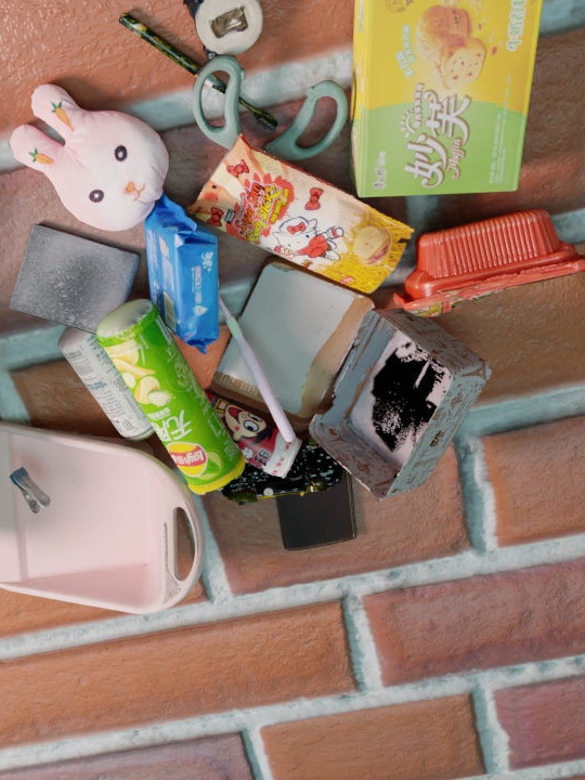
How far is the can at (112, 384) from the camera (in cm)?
112.2
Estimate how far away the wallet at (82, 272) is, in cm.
105.6
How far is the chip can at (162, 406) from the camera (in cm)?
105.6
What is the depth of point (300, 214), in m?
0.970
